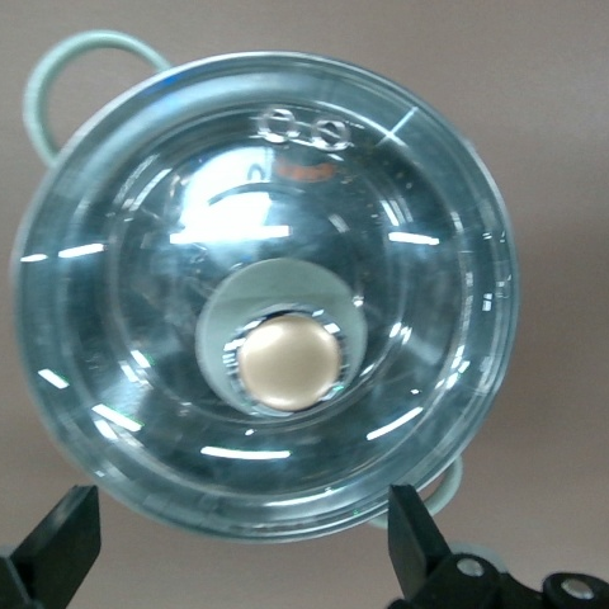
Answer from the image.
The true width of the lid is 245 mm.
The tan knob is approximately 37 mm in width.
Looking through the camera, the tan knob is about 184 mm away.
